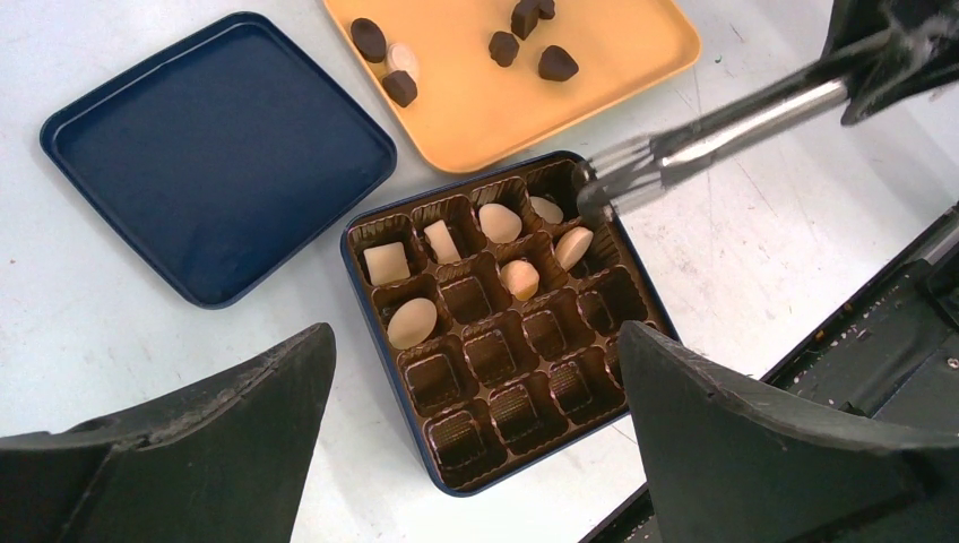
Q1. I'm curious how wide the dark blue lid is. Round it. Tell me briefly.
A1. roughly 19 cm

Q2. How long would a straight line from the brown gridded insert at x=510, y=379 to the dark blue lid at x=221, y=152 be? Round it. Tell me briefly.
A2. About 27 cm.

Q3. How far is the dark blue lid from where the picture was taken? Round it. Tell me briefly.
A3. The camera is 36 cm from the dark blue lid.

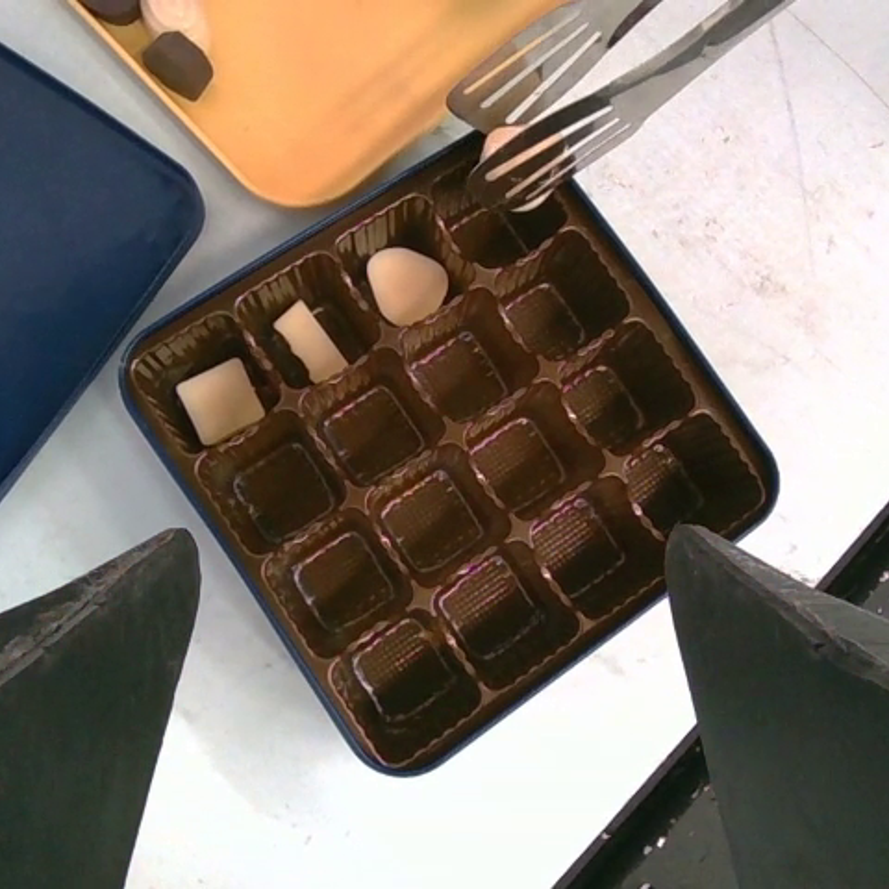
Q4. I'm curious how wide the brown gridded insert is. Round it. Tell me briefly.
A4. roughly 18 cm

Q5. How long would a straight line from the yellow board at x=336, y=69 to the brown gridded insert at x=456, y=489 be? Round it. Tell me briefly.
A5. About 20 cm.

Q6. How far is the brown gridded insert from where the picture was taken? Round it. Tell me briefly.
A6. The camera is 32 cm from the brown gridded insert.

